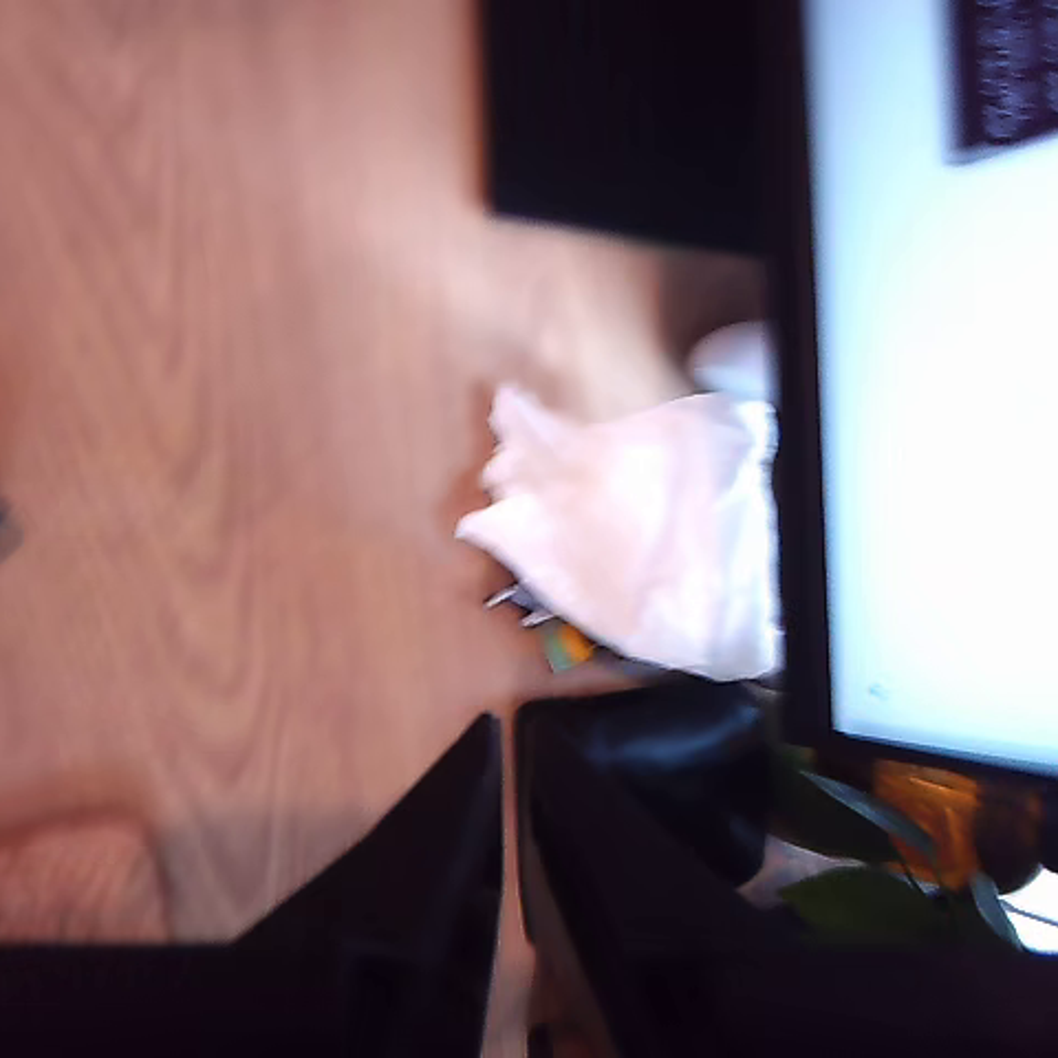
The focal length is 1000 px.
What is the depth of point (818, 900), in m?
0.384
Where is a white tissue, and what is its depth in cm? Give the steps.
Pixel: (631, 523)
Opposite edges: (615, 650), (622, 420)
Span in pixels = √((622 − 615)² + (650 − 420)²) = 230 px
Physical span ≈ 8.7 cm
Depth = focal length × physical span ÷ span in pixels = 1000 × 8.7 ÷ 230 = 37.8 cm
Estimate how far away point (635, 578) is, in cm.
36.9
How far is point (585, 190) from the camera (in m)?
0.408
